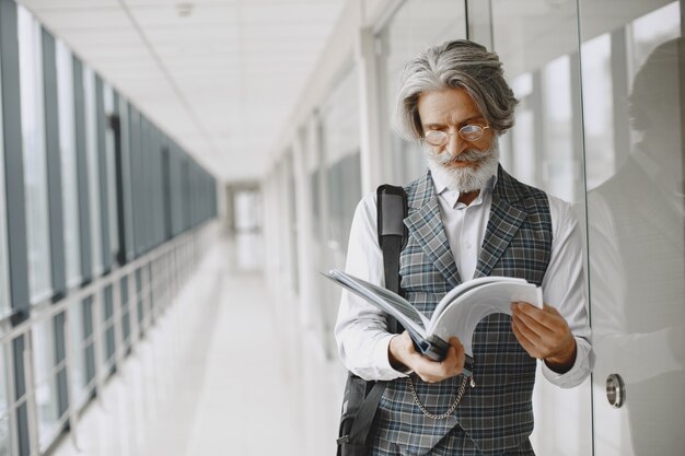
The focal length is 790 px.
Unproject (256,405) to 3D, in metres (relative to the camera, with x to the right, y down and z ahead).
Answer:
(-0.48, 1.00, 4.47)

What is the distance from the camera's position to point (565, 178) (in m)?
1.61

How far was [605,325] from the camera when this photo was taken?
4.91 feet

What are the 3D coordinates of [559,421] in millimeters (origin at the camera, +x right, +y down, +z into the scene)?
(467, 416, 1708)

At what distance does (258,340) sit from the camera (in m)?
6.52

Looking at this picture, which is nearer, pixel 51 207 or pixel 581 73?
pixel 581 73

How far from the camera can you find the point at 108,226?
6457mm

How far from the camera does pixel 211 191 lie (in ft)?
86.1

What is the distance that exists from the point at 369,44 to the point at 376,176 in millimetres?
598

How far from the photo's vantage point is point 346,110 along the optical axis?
4551mm

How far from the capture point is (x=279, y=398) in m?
4.63

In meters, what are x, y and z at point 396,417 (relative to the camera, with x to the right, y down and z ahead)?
(0.09, 0.30, 1.26)

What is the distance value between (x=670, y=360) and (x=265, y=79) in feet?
17.6

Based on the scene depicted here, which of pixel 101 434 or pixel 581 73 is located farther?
pixel 101 434

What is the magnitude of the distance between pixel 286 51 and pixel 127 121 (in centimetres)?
283

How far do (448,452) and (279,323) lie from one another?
6337mm

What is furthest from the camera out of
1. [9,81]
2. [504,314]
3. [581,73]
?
[9,81]

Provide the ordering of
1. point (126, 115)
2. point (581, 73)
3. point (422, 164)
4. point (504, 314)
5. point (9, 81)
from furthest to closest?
point (126, 115)
point (9, 81)
point (422, 164)
point (581, 73)
point (504, 314)

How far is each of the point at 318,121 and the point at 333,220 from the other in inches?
40.2

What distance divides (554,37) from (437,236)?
2.18 feet

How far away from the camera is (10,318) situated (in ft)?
11.5

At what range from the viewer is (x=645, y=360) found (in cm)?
139

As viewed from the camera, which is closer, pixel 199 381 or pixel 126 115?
pixel 199 381
